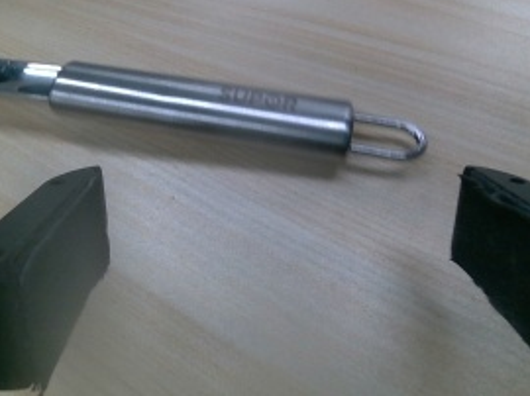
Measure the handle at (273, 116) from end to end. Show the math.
True size ≈ 12.8 cm
Edges: (53, 84), (424, 138)
Apparent size = √((424 − 53)² + (138 − 84)²) = 375 px
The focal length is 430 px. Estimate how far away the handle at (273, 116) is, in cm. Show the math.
Depth = focal length × true size / apparent size = 430 × 12.8 / 375 = 14.7 cm
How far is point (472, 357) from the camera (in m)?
0.107
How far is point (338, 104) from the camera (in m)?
0.137
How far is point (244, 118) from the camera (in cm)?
13.9
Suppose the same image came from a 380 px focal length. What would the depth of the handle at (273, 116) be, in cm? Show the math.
Depth = focal length × true size / apparent size = 380 × 12.8 / 375 = 13.0 cm
